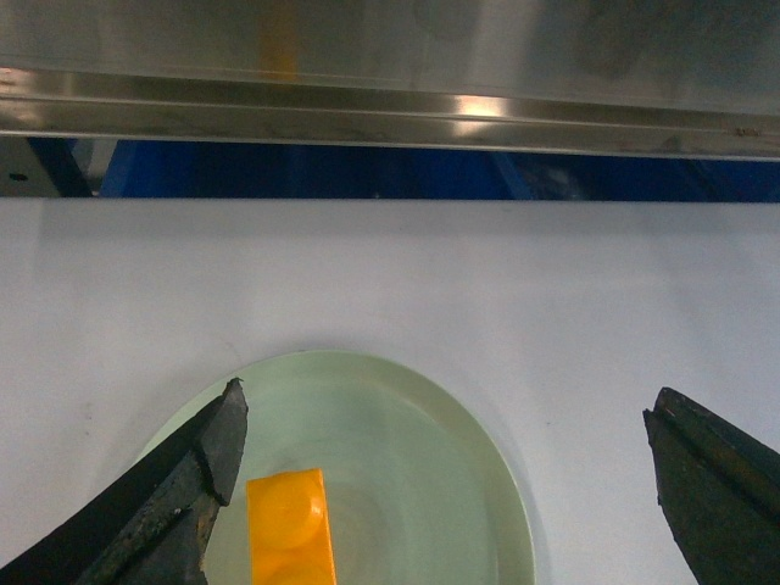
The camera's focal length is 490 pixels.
finger-to-yellow block at (290, 551) gap (millimetres) = 99
fingertips → the green plate (millimetres) = 155
